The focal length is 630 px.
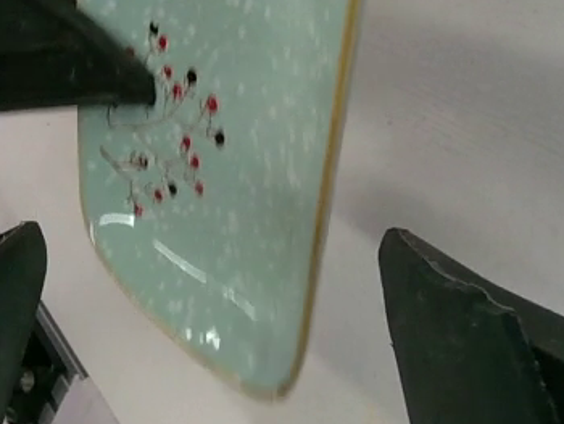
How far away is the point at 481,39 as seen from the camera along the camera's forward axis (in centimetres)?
35.5

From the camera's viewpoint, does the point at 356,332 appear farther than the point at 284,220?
Yes

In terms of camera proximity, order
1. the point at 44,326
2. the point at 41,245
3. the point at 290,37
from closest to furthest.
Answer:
the point at 41,245
the point at 290,37
the point at 44,326

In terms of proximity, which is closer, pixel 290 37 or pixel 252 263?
pixel 290 37

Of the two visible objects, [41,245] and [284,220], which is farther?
[284,220]

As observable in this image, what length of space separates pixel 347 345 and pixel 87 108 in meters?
0.205

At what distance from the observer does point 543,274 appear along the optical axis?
1.015 ft

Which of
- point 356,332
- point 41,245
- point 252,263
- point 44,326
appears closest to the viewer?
point 41,245

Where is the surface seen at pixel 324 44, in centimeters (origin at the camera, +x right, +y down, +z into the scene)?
(1.3, -5.0, 18.5)

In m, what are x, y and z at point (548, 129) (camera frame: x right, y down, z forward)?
(0.132, -0.041, 0.321)

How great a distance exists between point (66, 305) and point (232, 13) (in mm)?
432

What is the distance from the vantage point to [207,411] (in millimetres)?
431

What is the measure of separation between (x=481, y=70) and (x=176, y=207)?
0.665ft

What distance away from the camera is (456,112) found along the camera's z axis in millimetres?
355

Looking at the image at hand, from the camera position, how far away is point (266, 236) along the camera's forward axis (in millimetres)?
209

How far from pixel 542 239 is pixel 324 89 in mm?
175

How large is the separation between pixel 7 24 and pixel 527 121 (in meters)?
0.252

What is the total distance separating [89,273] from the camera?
55.8 cm

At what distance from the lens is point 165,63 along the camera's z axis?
0.226 meters

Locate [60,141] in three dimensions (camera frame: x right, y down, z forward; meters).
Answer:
(-0.233, -0.075, 0.647)

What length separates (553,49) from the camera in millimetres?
327

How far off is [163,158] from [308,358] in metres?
0.194

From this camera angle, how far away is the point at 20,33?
0.224 m
